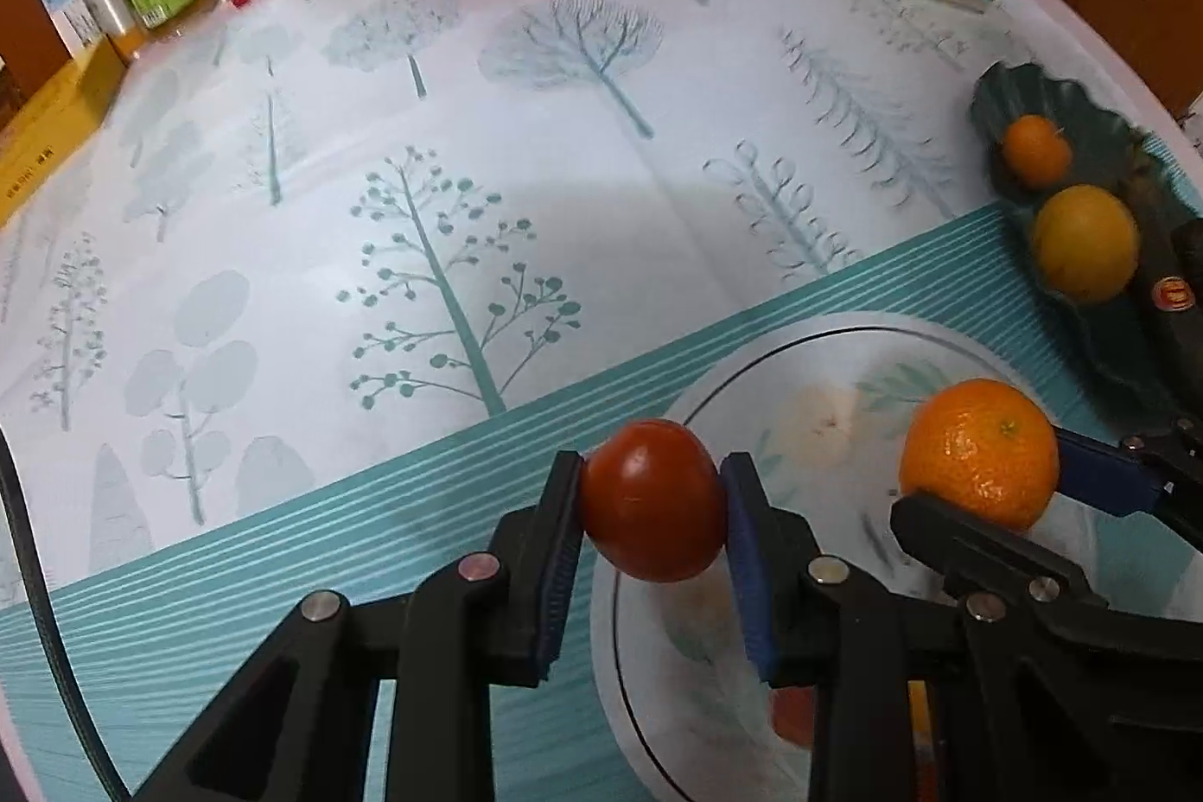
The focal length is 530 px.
### To set a cup down as far from the large yellow-orange fruit seen at 1086,238 as possible, which side of the image should it go on, left or right?
left

### If a scanner swept across the photo starting from its right edge, which would it reach first, the tomato seen at 654,515 or the large yellow-orange fruit seen at 1086,238?
the large yellow-orange fruit

